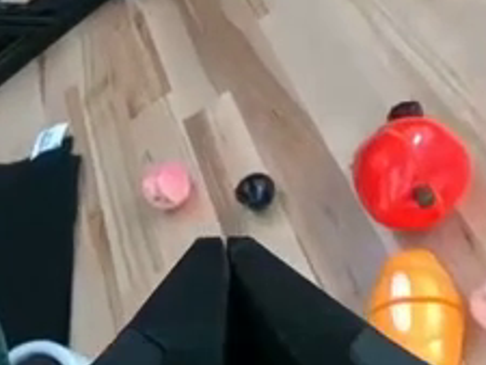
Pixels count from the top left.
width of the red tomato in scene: 0.06 metres
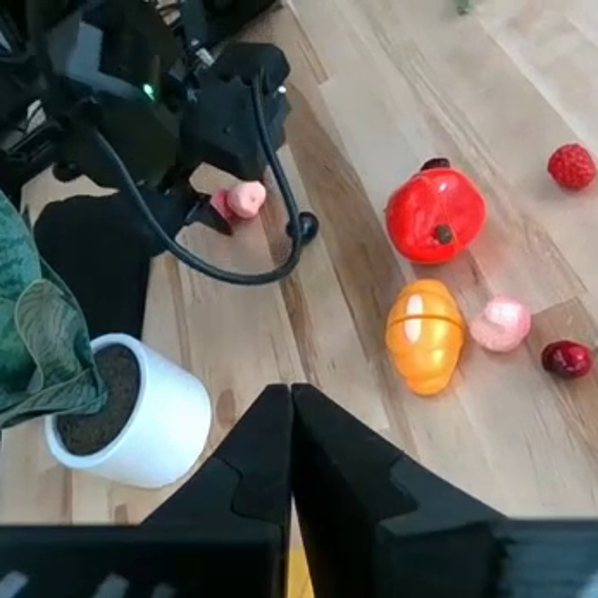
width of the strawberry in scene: 0.03 metres
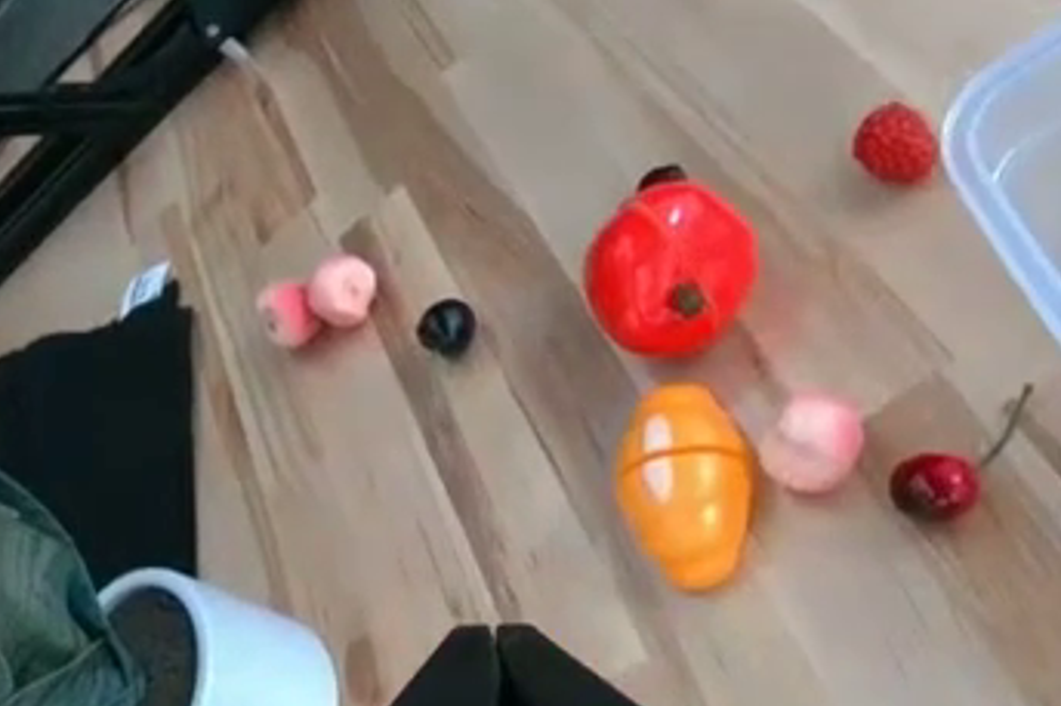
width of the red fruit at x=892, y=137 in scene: 0.03 metres
